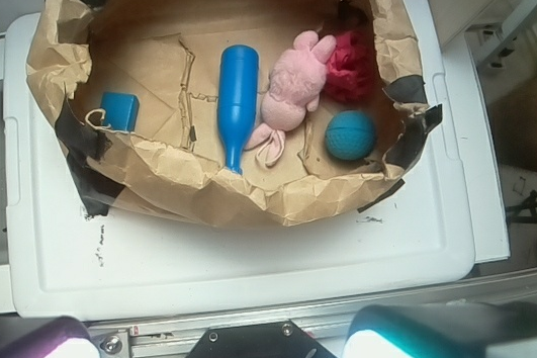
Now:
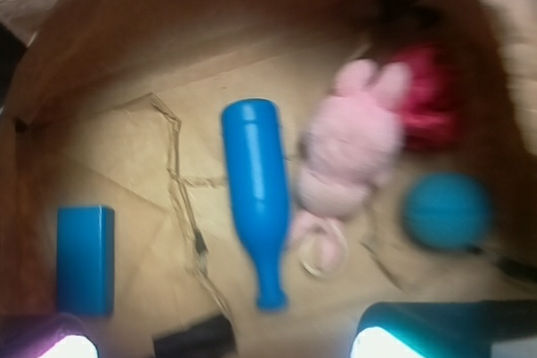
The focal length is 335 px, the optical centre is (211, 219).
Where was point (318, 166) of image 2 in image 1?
[274, 89]
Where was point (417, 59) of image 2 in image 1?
[341, 36]
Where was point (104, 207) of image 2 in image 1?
[135, 96]
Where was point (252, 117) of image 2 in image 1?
[241, 55]
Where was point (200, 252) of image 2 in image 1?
[192, 139]
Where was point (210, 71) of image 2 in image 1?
[221, 28]
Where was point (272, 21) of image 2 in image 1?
[267, 4]
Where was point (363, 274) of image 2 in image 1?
[294, 172]
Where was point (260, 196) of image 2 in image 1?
[237, 102]
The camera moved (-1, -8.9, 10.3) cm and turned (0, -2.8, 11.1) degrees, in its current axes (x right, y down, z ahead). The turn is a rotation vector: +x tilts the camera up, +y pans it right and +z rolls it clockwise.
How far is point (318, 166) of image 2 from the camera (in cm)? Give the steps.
Same point in image 1: (274, 89)
Lens distortion: small
Without the rotation = (274, 89) rotated by (0, 2.8, -11.1) degrees = (264, 77)
Parallax in y = 77 - 166 = -89 px
Pixels from centre = 77 - 219 = -142 px
Depth = (focal length × move down - pixels from centre × move ahead) / parallax = (335 × (-8.9) - (-142) × 10.3) / (-89) = (-2981.5 - (-1462.6)) / (-89) = -1518.9 / (-89) = 17.1 cm
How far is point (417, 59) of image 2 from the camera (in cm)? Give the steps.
Same point in image 1: (341, 36)
Lens distortion: too large to triangulate
Estimated depth ≈ 15.3 cm
